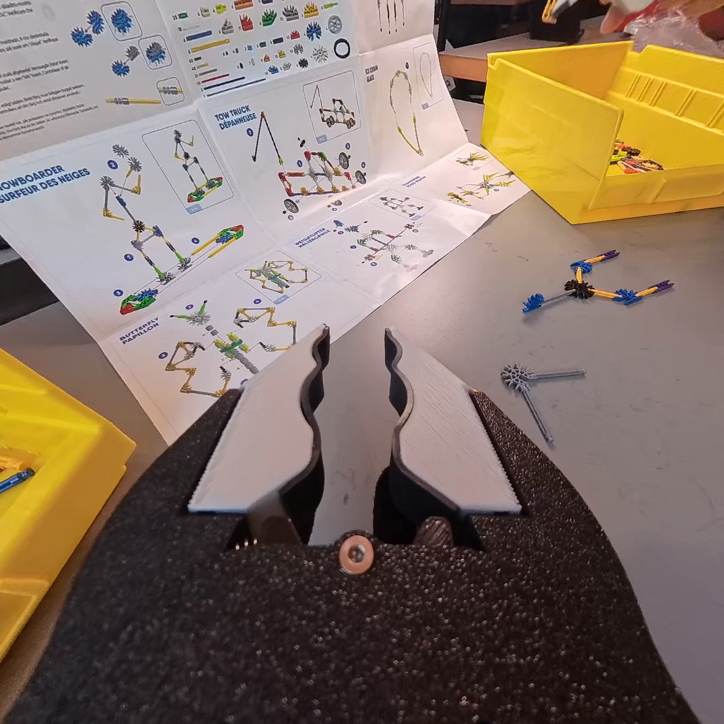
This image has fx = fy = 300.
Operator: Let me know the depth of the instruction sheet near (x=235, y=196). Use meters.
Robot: 0.317 m
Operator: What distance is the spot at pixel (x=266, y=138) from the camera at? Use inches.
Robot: 12.6 in
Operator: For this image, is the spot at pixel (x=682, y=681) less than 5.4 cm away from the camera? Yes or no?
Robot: No
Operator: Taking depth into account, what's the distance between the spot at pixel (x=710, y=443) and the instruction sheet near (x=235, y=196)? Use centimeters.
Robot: 42.8 cm
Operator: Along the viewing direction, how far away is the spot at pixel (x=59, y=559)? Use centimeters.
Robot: 13.8 cm
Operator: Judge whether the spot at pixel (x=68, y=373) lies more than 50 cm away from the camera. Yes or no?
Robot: No
